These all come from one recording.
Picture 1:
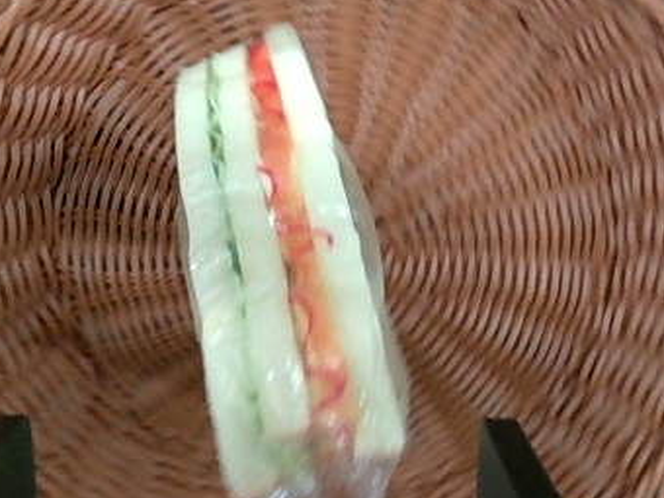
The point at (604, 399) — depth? 29.7 centimetres.
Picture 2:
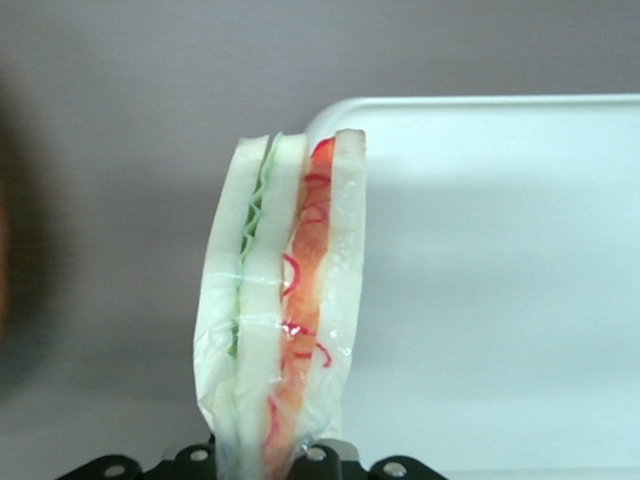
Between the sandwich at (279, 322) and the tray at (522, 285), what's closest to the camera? The sandwich.
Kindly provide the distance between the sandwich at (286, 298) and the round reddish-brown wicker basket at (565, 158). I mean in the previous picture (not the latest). 14.0 centimetres.
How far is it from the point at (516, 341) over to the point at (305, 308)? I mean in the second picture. 22.1 centimetres.
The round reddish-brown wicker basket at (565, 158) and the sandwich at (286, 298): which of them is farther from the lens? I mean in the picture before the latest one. The round reddish-brown wicker basket.
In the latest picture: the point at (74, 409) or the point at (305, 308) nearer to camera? The point at (305, 308).
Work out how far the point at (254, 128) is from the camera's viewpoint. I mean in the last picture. 26.3 centimetres.
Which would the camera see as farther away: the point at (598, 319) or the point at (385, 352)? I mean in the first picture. The point at (598, 319).
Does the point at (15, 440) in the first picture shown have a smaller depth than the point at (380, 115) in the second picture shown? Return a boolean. True
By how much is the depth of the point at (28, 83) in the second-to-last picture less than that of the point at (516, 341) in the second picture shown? 4.4 centimetres.
